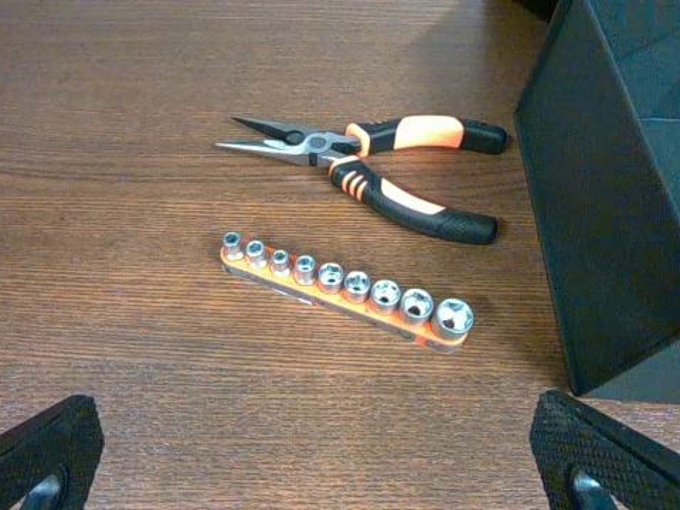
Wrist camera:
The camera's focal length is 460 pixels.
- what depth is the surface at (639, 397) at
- ~19.3 centimetres
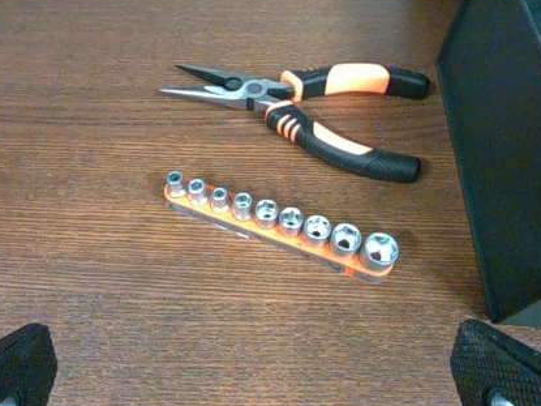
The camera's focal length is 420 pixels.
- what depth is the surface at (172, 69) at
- ~28.8 centimetres
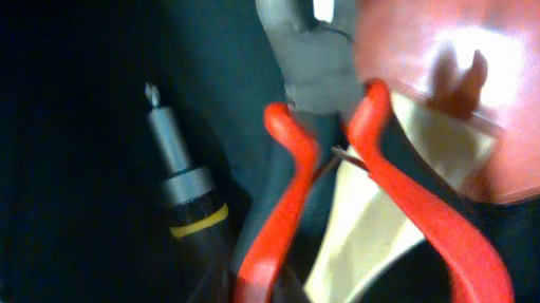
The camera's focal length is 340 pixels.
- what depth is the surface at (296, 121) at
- ~7.6 centimetres
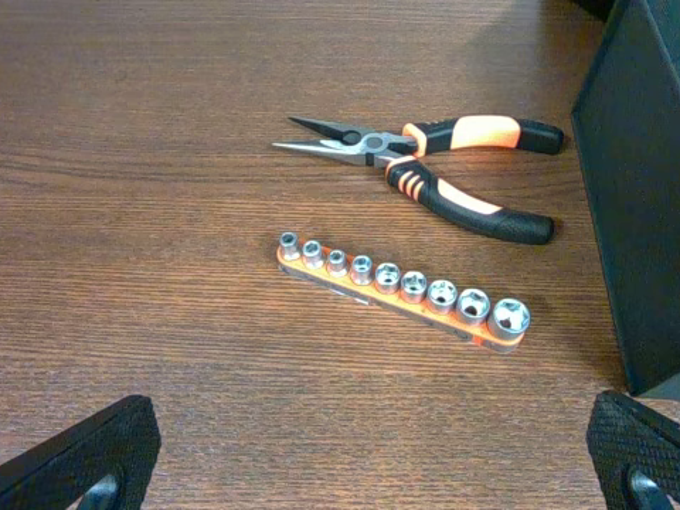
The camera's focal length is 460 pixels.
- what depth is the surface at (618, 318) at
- ~20.0 centimetres
